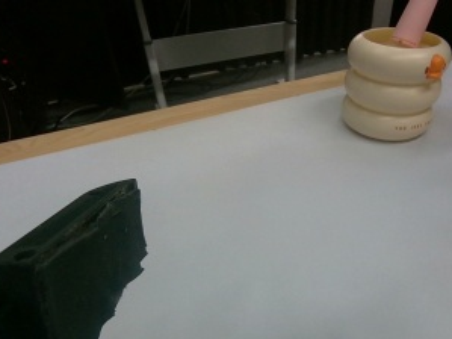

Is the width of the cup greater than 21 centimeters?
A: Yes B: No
B
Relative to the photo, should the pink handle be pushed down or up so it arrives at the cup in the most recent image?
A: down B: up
A
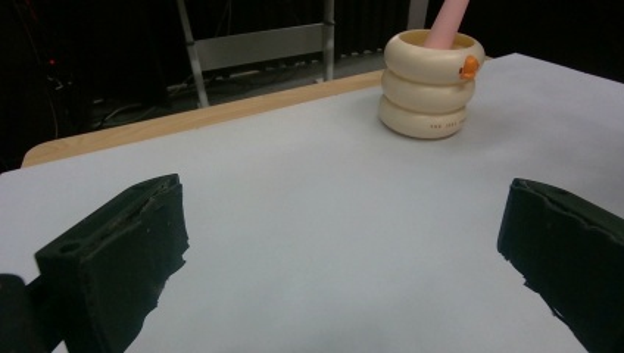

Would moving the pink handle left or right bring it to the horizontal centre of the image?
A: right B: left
B
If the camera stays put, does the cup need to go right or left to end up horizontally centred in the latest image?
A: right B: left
B
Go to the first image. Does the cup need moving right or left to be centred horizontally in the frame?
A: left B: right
A
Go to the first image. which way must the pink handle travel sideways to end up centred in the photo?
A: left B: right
A
